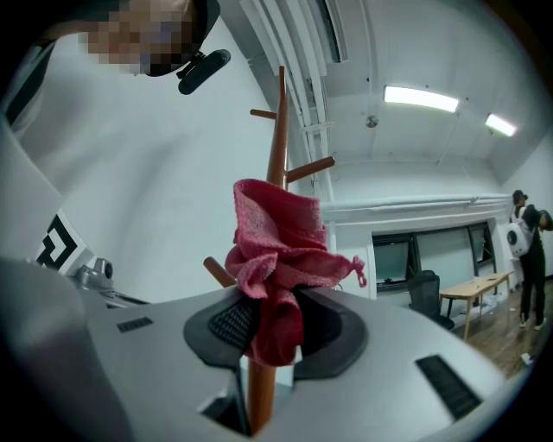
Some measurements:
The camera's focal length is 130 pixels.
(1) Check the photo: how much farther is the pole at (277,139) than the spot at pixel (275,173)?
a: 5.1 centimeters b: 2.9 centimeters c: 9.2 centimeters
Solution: b
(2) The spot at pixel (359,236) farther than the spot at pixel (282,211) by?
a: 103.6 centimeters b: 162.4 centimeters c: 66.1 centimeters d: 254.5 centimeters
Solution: b
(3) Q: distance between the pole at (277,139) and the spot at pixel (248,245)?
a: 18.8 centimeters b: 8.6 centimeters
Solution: a
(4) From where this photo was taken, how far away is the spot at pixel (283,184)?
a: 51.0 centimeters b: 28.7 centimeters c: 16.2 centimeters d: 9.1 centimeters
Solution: c
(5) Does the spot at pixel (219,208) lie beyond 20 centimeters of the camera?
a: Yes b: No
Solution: a
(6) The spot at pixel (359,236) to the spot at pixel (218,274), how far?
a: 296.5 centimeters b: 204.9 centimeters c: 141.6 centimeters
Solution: b
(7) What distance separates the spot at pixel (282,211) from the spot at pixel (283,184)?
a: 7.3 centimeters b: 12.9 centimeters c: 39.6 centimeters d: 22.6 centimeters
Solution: a
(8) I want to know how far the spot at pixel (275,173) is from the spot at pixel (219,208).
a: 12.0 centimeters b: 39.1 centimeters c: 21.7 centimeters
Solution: b
